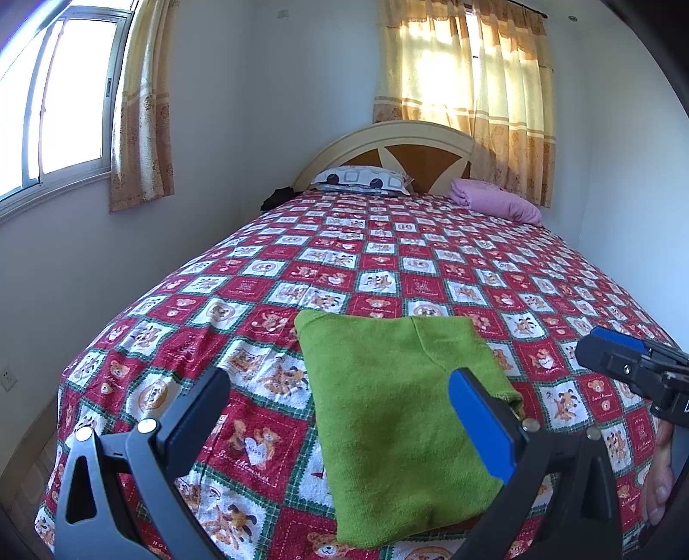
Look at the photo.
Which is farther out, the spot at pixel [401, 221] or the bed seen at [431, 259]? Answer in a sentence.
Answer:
Comparing the spot at pixel [401, 221] with the bed seen at [431, 259], the object at greater depth is the spot at pixel [401, 221].
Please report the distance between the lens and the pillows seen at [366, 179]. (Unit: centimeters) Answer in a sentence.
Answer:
The camera is separated from the pillows seen at [366, 179] by 148.1 centimeters.
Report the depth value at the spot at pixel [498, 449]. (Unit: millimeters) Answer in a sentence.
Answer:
Looking through the camera, the spot at pixel [498, 449] is about 61 millimeters away.
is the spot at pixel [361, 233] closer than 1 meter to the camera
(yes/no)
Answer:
yes
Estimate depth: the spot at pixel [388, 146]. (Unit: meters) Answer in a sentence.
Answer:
The distance between the lens and the spot at pixel [388, 146] is 1.644 meters.
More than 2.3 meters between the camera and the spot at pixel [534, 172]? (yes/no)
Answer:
no
